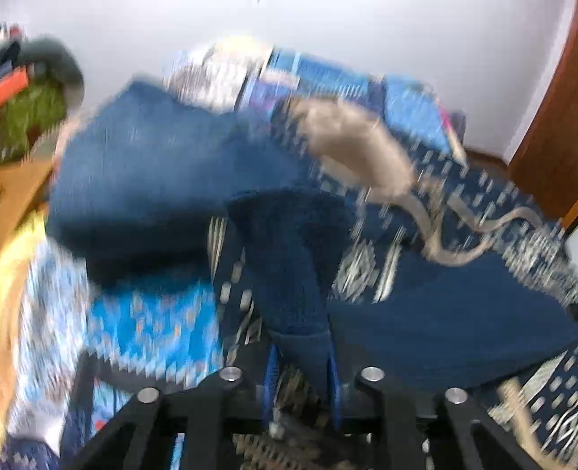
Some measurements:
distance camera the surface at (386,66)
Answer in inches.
48.1
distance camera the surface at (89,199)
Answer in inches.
6.8
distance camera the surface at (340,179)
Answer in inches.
11.6
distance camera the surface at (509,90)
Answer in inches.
49.3
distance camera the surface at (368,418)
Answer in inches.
2.3
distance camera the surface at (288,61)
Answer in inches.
23.6
